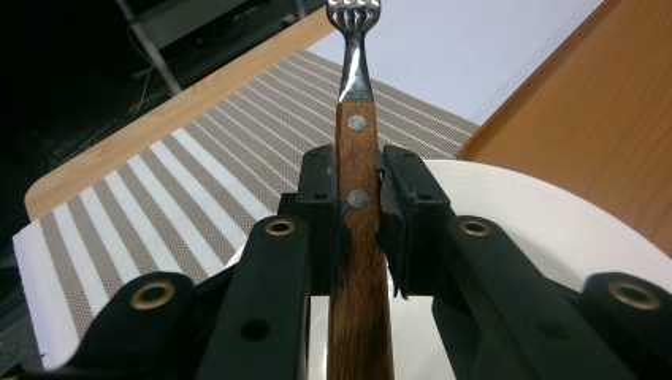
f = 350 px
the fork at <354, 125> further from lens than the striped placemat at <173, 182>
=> No
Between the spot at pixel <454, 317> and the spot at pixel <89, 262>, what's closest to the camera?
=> The spot at pixel <454, 317> is closer.
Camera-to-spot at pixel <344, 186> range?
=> Approximately 4.2 inches.
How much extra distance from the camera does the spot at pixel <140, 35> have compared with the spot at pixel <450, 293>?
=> 50.4 inches behind.
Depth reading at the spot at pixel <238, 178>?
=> Its depth is about 10.5 inches.
